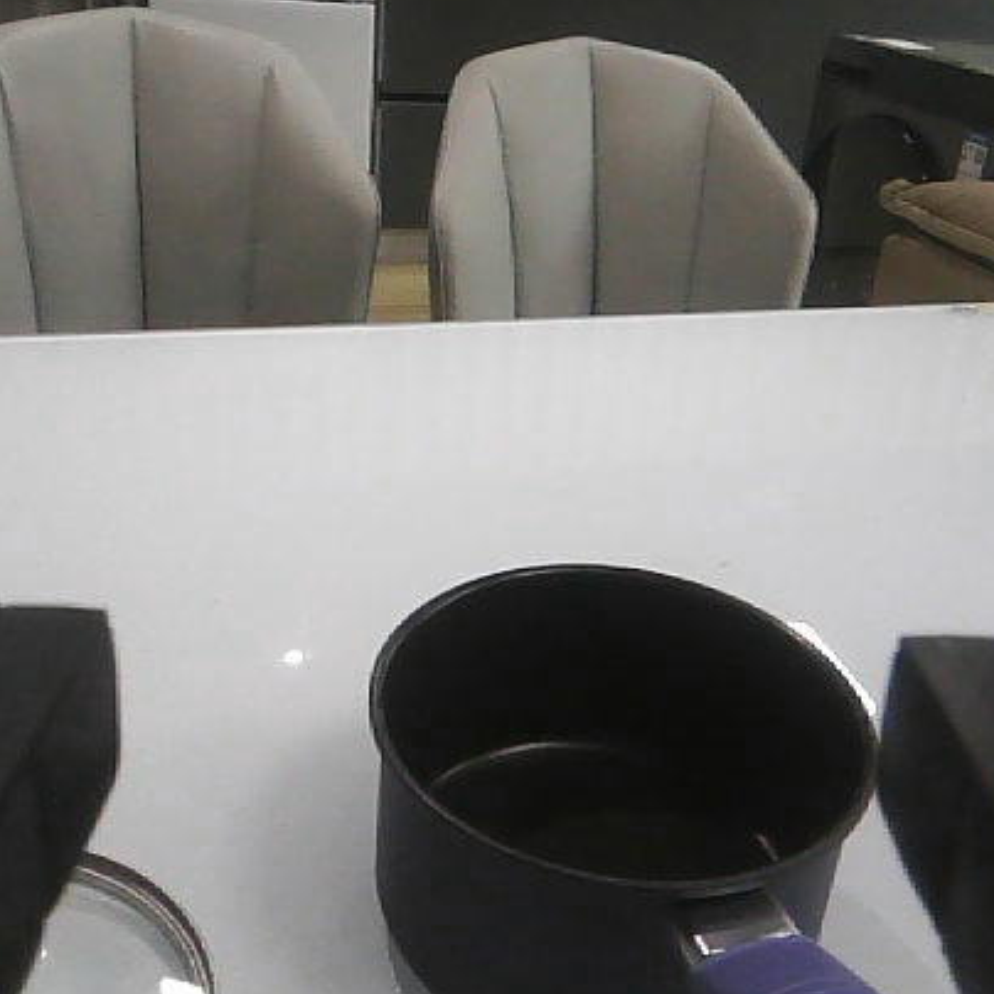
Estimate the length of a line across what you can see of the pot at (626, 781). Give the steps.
Physical span ≈ 14.9 cm
Edges: (380, 814), (862, 814)
Apparent span = 862 - 380 = 482 px
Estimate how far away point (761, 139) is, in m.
1.434
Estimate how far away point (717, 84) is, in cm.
146.3
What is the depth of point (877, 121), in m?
2.291
